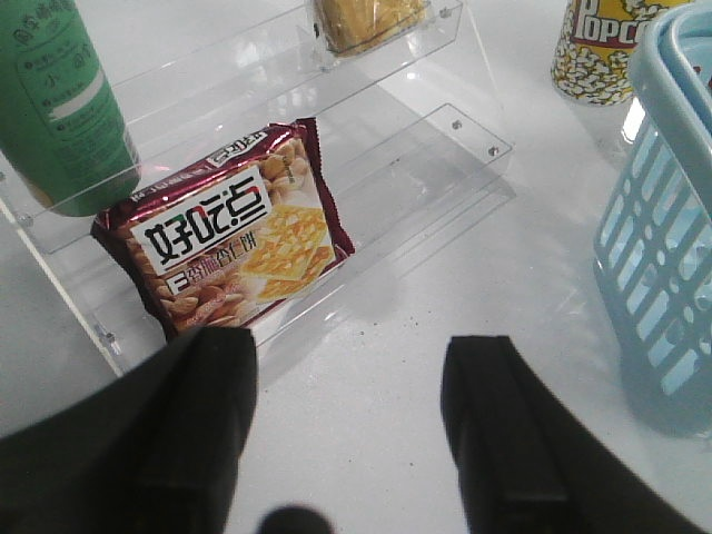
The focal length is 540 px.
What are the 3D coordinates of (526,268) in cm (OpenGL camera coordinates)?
(13.4, -2.1, -43.1)

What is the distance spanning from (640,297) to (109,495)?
36.0 cm

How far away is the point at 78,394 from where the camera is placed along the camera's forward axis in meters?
0.37

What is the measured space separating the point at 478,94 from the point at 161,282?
1.253 feet

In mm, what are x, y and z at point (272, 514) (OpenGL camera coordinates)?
(-50, -161, -326)

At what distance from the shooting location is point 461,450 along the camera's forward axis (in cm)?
9.8

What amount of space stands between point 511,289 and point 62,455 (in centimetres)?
38.3

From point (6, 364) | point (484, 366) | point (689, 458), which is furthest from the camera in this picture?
point (6, 364)

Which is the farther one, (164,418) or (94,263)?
(94,263)

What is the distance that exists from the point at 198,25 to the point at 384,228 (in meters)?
0.36

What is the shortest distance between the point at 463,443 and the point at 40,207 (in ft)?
1.03

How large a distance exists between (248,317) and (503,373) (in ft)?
0.96

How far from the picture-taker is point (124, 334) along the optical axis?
39.6 centimetres

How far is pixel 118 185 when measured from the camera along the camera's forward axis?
1.036 ft

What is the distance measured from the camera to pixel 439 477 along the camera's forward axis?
1.109ft

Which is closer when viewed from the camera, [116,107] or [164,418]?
[164,418]

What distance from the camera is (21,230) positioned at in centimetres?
29.1

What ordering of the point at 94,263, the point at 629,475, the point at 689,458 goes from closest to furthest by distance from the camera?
the point at 629,475 < the point at 689,458 < the point at 94,263

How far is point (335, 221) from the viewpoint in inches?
15.45

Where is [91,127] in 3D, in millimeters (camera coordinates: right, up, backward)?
(-141, 61, -292)

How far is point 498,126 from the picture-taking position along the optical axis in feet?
1.74

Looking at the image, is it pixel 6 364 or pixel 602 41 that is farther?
pixel 602 41

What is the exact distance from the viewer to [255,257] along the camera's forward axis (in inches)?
13.87
